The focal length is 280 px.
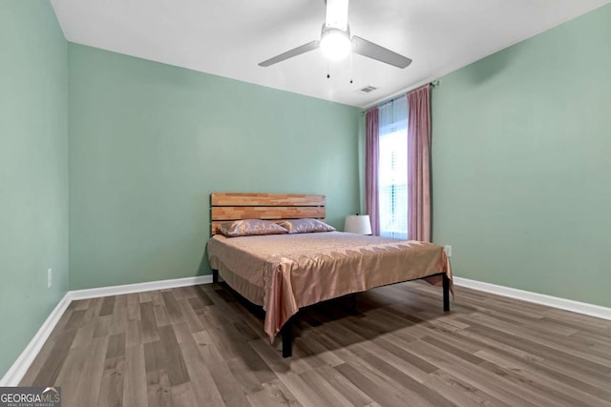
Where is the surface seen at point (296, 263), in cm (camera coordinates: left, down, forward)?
(6, 40, 187)

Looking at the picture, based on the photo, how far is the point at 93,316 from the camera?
245 cm

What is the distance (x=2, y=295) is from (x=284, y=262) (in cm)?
147

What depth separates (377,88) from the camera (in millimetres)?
4148

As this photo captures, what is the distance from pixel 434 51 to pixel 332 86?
144 cm

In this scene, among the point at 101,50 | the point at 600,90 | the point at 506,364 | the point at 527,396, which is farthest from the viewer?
the point at 101,50

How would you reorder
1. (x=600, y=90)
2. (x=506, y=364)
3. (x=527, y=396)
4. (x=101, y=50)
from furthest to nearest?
(x=101, y=50), (x=600, y=90), (x=506, y=364), (x=527, y=396)

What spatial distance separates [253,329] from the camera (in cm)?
223

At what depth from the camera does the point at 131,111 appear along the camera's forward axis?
3.19m

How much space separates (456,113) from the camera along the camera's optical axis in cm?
353

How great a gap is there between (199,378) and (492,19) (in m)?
3.69

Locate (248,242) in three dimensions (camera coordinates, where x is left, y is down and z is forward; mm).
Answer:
(579, 399, 2836)

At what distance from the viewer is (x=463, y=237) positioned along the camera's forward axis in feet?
11.3

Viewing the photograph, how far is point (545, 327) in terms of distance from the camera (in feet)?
7.27

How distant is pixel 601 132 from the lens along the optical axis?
2.44m

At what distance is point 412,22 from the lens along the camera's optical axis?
2.61m

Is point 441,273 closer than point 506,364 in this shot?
No

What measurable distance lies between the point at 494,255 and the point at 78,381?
3.76 meters

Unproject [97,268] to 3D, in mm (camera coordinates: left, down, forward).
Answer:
(2233, 698, 2994)

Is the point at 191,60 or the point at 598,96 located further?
the point at 191,60

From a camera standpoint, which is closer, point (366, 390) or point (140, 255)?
point (366, 390)

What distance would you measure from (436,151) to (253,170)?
253 cm

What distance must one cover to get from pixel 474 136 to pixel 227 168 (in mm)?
3140
